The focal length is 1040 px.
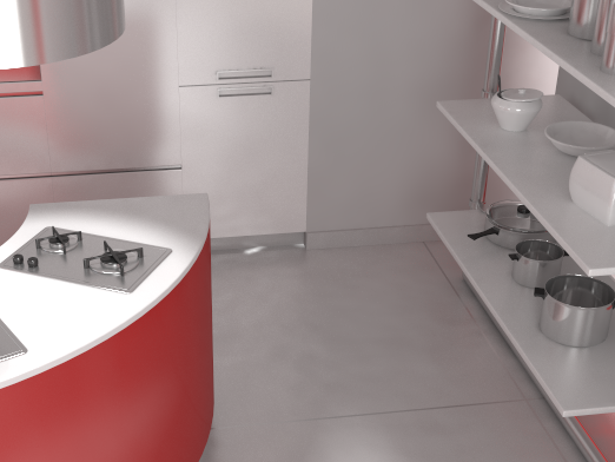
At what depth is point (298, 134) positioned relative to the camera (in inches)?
193

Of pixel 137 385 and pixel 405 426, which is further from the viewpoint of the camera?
pixel 405 426

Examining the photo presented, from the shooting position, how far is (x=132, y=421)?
3008mm

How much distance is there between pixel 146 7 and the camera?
451 centimetres

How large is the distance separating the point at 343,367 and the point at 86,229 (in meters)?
1.36

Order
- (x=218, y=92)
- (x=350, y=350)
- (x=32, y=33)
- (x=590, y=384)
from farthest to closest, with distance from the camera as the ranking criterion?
(x=218, y=92), (x=350, y=350), (x=590, y=384), (x=32, y=33)

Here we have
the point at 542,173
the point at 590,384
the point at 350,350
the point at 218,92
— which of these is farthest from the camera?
the point at 218,92

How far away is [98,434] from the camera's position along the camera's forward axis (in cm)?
289

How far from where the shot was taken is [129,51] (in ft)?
15.0

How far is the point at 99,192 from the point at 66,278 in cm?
183

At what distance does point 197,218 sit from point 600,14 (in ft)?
4.56

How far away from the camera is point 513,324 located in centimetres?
380

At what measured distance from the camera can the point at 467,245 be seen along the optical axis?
4.35 metres

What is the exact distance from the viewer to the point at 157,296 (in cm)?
298

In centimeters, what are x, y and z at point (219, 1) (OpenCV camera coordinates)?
(-38, -99, 457)

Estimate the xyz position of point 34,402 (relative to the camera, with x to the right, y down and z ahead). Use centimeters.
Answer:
(-71, 45, 267)

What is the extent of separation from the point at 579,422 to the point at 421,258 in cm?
145

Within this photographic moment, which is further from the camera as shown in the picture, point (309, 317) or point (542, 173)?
point (309, 317)

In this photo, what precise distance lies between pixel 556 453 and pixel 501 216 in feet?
3.40

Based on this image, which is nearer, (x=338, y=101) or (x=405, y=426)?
(x=405, y=426)

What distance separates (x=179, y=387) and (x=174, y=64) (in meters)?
1.88

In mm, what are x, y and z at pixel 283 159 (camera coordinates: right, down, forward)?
(-116, -334, 4956)

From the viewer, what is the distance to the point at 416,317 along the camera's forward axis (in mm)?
4624
